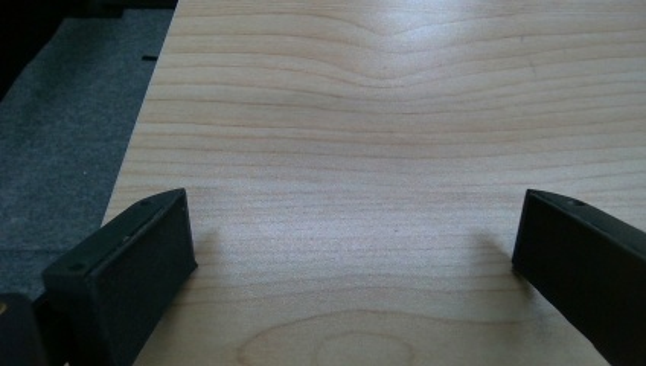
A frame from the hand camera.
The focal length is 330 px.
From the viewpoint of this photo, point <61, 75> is 41 inches away.
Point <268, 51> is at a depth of 5 inches.
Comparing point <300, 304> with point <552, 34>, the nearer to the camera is point <300, 304>.
